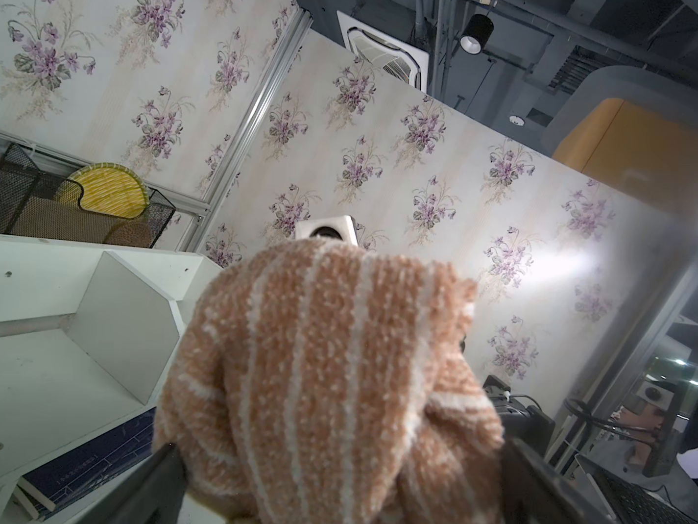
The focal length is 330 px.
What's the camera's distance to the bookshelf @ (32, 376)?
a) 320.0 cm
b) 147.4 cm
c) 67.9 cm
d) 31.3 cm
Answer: d
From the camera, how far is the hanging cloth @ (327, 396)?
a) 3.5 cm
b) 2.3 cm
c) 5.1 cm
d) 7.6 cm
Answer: d
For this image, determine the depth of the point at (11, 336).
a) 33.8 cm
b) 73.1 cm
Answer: a
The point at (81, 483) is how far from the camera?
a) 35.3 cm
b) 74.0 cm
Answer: a
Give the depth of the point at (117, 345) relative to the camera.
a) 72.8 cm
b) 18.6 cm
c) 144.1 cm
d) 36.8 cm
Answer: d
